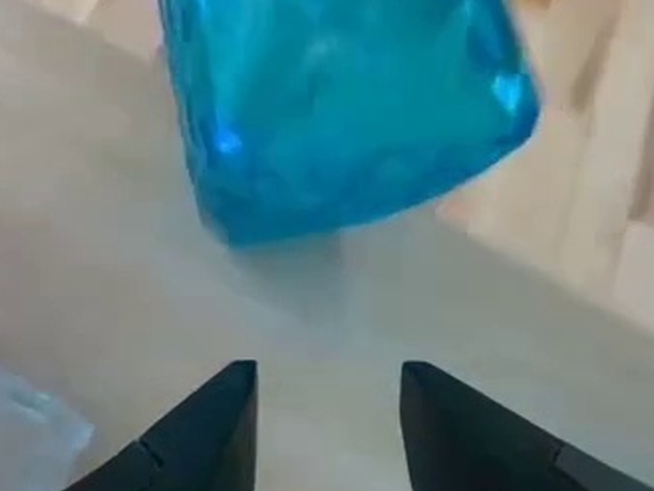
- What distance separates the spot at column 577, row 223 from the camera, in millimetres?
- 413 mm
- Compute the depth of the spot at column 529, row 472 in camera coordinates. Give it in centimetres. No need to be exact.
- 7 cm
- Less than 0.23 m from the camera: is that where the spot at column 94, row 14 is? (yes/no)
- No
